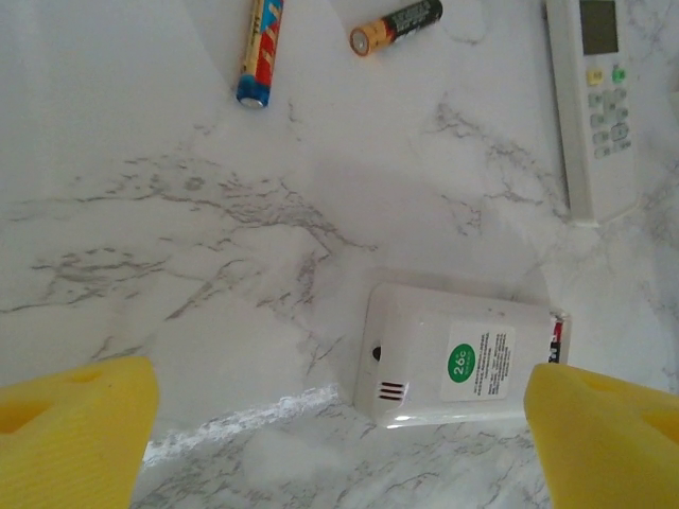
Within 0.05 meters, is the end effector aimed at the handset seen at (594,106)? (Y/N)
N

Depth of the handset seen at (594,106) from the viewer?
0.214 meters

